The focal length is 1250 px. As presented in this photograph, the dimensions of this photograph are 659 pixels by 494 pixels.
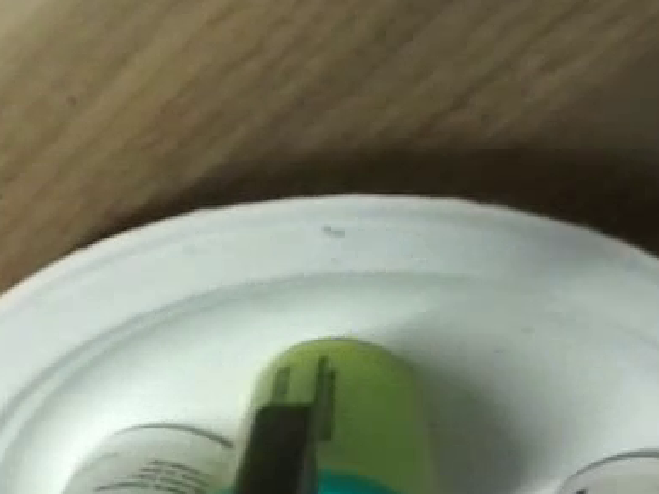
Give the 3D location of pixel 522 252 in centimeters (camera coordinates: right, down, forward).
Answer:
(3.4, 0.1, 21.8)

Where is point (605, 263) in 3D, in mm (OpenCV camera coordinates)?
(49, 3, 218)

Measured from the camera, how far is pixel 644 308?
0.225m

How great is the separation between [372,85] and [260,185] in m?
0.030

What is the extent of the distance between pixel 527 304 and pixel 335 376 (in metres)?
0.040

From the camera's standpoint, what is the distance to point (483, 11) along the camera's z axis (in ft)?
0.712

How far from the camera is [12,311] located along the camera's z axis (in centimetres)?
23.5

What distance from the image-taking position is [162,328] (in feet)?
0.819

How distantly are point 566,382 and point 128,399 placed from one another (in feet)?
0.301

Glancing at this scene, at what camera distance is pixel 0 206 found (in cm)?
24.8

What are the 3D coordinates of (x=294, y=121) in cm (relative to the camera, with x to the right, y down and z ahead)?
(-0.6, -2.3, 23.2)

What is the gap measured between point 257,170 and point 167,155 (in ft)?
0.056

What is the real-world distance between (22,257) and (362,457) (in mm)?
84

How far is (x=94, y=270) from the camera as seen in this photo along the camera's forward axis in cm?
22.8

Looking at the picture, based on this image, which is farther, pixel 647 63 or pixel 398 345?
pixel 398 345

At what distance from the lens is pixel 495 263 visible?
0.220 meters

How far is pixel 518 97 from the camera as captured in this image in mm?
225

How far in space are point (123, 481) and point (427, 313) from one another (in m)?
0.072

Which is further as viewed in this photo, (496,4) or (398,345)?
(398,345)

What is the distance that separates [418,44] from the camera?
8.72 inches
